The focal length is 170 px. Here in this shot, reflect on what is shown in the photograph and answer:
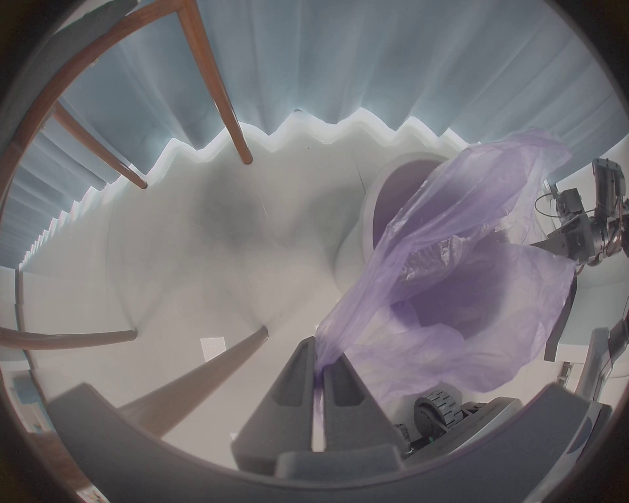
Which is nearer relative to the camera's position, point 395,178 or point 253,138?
point 395,178

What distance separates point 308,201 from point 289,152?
0.166 m

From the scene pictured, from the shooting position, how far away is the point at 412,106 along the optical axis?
36.5 cm

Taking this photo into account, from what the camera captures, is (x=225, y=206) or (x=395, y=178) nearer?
(x=395, y=178)

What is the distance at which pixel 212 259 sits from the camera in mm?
364

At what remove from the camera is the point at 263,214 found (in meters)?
0.393

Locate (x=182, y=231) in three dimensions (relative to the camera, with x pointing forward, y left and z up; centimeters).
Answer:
(37.0, 33.8, 5.3)

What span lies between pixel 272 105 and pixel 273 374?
0.635 m

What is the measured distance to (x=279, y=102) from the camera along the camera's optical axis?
0.335 meters

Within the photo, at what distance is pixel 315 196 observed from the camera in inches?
16.21

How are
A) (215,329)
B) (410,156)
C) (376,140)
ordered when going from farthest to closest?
(376,140)
(215,329)
(410,156)

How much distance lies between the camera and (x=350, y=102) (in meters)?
0.379

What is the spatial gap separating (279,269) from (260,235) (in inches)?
3.56

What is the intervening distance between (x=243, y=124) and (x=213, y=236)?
1.246ft

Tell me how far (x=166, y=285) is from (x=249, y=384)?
1.045 ft

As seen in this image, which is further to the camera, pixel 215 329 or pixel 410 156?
pixel 215 329

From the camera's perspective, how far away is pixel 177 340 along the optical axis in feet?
1.054

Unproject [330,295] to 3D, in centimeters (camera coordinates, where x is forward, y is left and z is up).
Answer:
(37.1, -3.4, -9.6)

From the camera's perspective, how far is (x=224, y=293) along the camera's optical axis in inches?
13.91

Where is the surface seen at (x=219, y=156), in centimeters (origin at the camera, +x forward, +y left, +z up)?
(41.8, 27.9, 28.1)

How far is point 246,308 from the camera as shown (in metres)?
0.352

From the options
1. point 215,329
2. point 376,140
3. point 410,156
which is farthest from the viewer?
point 376,140

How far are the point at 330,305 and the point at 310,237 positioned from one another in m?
0.161
